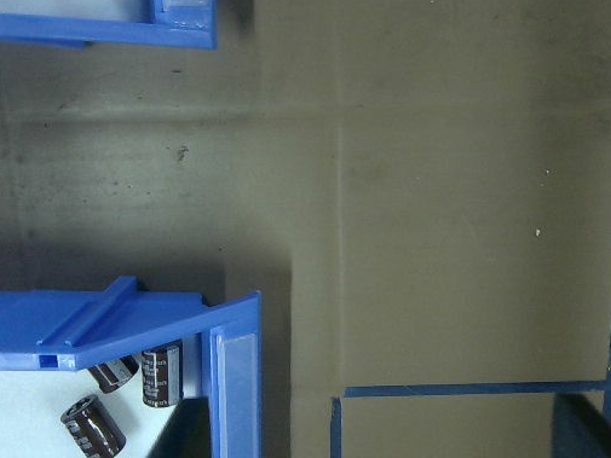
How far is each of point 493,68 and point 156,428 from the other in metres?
0.390

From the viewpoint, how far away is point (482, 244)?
0.439 metres

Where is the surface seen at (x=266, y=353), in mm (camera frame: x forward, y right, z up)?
(470, -32, -103)

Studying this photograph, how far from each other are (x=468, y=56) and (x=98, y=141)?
0.288 metres

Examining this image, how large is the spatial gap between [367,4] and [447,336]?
27.0 centimetres

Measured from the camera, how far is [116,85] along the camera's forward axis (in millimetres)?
424

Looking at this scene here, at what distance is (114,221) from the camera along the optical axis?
450 mm

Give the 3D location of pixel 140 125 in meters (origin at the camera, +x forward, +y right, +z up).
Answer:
(0.430, -0.125, 0.079)

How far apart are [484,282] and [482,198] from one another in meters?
0.069

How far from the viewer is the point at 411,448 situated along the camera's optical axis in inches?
19.16

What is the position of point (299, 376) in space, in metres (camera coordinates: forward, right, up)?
(0.474, -0.005, -0.123)

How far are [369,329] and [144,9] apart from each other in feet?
0.981

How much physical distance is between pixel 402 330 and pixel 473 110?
18.6cm

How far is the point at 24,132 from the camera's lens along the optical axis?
437 millimetres

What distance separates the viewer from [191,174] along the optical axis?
43.7 cm

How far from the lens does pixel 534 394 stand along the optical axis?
1.541ft

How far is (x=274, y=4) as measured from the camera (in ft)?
1.325

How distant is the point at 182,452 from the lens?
0.124m
